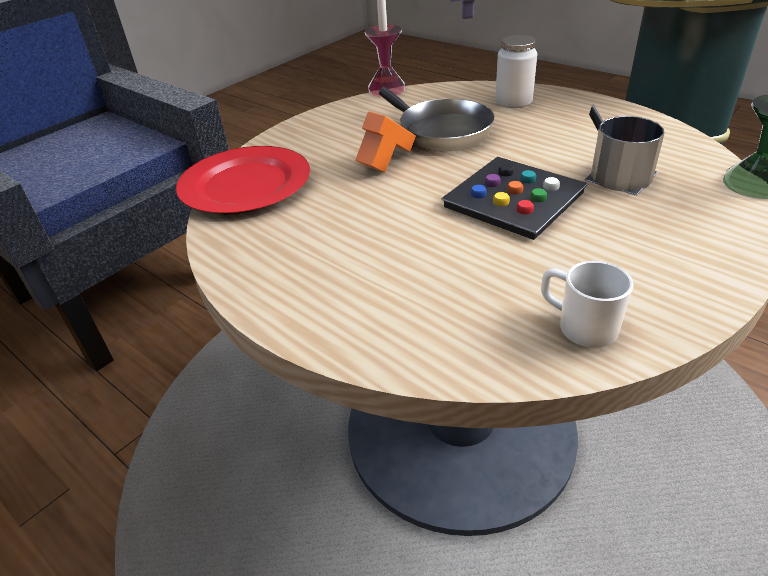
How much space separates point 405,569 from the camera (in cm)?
131.0

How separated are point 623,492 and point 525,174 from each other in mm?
842

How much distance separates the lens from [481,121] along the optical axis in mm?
1308

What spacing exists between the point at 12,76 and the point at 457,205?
1.59m

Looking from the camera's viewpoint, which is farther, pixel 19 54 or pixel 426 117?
pixel 19 54

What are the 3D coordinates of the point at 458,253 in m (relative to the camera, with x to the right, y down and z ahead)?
(0.120, -0.055, 0.949)

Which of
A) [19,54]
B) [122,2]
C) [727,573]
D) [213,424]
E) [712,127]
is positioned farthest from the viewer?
[122,2]

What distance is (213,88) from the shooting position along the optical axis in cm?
359.9

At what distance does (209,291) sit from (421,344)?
1.145 feet

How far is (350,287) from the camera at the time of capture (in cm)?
90.1

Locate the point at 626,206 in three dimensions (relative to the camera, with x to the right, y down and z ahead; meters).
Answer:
(0.419, -0.141, 1.021)

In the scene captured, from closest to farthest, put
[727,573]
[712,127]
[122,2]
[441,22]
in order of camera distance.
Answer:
[727,573] → [712,127] → [122,2] → [441,22]

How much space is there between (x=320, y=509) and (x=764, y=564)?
38.80 inches

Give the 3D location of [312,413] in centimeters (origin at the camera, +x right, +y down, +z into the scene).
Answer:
(-20.1, 35.2, 166.1)

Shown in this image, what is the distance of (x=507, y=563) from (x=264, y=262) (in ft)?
2.85

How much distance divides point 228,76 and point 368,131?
2.86 metres

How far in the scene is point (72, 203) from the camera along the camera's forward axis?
163.8 centimetres

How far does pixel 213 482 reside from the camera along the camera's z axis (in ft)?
4.96

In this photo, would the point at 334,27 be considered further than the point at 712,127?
Yes

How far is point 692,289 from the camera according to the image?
84.7 cm

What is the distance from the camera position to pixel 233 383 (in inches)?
69.55

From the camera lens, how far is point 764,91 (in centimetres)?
298.5

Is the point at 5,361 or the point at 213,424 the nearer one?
the point at 213,424
